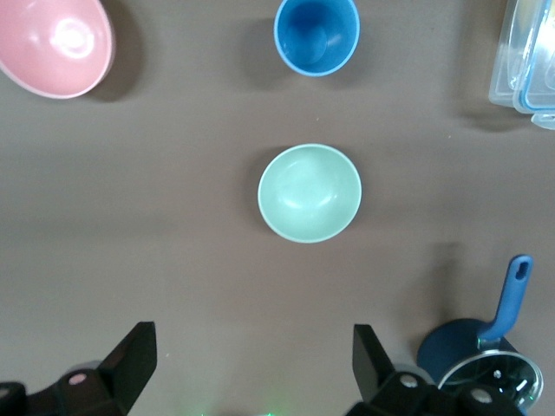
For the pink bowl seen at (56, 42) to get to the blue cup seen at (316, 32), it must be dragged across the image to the right.
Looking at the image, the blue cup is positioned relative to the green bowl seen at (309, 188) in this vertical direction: up.
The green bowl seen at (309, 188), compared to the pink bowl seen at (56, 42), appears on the right side in the image.
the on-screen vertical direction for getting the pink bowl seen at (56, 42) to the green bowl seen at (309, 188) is down
